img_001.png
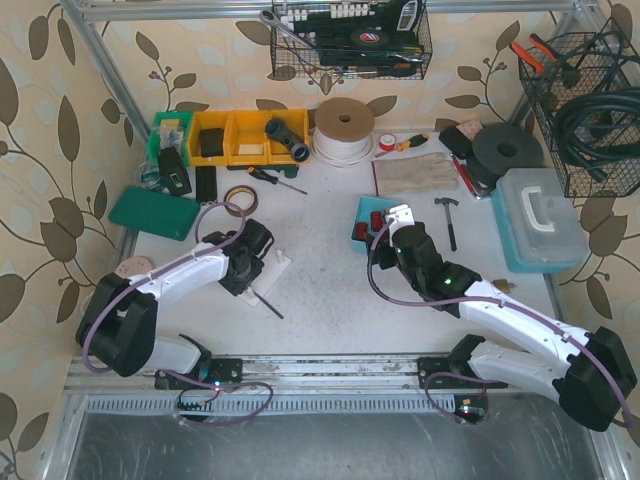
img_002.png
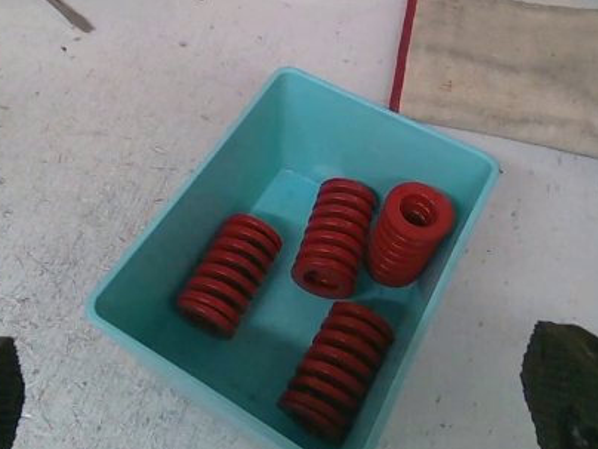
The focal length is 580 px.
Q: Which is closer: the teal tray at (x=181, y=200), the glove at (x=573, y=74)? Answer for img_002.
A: the teal tray
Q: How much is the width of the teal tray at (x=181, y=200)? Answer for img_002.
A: 4.2 inches
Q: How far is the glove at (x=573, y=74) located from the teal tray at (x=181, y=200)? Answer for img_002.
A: 10.1 inches
